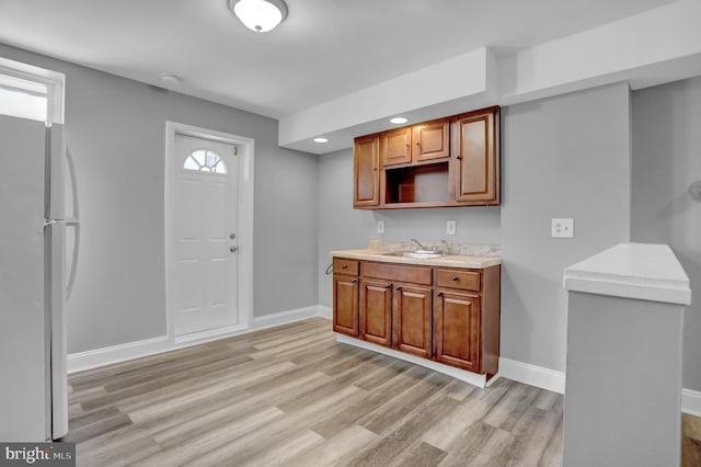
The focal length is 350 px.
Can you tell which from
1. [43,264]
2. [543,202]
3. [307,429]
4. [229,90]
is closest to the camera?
[43,264]

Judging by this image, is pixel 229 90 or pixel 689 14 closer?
pixel 689 14

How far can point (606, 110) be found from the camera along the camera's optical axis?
2400 mm

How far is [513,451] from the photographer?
1.89 metres

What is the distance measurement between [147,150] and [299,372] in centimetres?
240

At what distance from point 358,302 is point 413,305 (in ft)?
2.06

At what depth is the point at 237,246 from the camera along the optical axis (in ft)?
13.2

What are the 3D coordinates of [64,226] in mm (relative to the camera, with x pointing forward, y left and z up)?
(1831, 1485, 37)

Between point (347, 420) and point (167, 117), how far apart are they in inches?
121

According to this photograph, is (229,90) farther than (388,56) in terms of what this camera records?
Yes

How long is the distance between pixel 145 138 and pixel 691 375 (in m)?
4.54

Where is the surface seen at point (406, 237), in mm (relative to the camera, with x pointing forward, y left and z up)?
(3803, -607, -41)

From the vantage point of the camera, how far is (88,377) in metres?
2.74

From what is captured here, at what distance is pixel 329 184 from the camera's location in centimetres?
464

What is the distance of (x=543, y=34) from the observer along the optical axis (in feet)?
7.86

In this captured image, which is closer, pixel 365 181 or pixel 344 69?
pixel 344 69

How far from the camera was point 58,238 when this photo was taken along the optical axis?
1.81m

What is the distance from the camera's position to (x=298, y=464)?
1769 millimetres

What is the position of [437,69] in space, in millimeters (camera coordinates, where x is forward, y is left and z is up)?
(2809, -693, 1302)

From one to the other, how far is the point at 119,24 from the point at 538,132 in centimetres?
300

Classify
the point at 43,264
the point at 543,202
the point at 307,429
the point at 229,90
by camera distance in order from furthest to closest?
the point at 229,90
the point at 543,202
the point at 307,429
the point at 43,264

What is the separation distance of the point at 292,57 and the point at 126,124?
1.62m

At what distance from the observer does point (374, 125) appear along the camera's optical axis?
3.41 m
